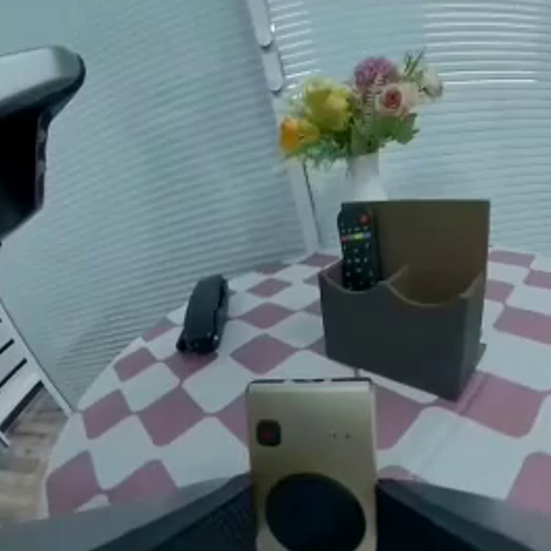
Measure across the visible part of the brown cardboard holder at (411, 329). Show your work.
Real size ≈ 17.1 cm
Edges: (398, 380), (406, 202)
Size in the image = sqrt((406 - 398)^2 + (380 - 202)^2) = 178 px
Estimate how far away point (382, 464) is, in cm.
23.5
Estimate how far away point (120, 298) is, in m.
0.824
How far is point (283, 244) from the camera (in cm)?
75.0
